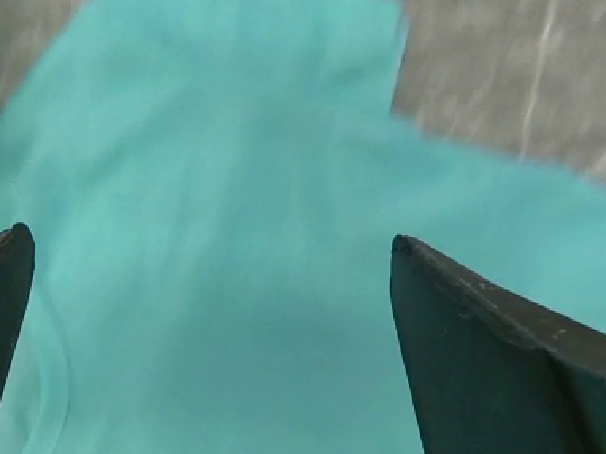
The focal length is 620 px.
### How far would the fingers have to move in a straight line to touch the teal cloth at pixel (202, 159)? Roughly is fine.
20 centimeters.

